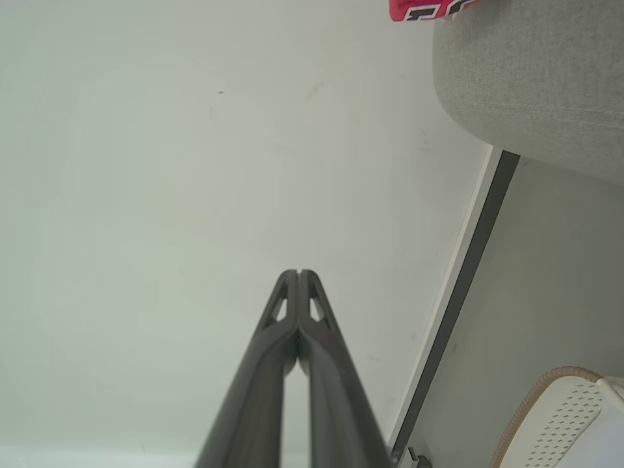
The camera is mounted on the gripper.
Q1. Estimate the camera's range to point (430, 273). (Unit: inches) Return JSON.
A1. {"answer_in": 29}

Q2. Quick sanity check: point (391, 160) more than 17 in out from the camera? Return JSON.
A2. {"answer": true}

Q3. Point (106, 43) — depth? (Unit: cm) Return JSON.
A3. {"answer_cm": 53}

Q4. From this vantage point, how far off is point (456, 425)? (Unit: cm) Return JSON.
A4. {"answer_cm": 78}

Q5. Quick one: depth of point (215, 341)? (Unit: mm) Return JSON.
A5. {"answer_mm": 759}

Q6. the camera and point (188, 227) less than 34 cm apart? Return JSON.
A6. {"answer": false}

